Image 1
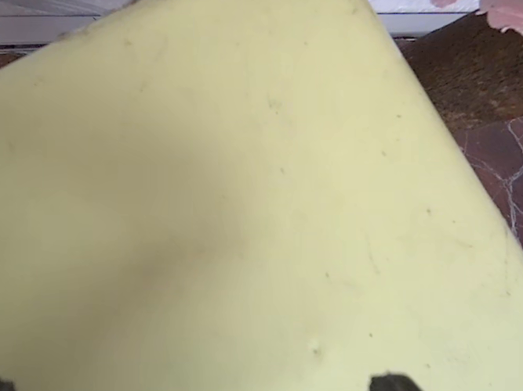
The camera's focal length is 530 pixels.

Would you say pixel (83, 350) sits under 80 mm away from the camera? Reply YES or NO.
NO
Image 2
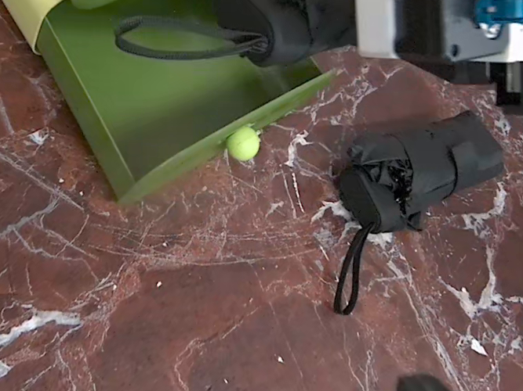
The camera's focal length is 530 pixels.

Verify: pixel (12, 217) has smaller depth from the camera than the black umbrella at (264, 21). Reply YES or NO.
NO
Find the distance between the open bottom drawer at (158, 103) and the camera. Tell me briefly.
About 391 mm from the camera.
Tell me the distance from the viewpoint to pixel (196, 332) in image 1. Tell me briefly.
Looks like 122 mm.
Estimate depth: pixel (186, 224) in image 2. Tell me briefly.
Looks like 383 mm.
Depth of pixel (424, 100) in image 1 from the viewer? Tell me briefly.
Depth: 178 mm.
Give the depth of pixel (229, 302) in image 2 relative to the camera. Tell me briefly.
Looks like 381 mm.
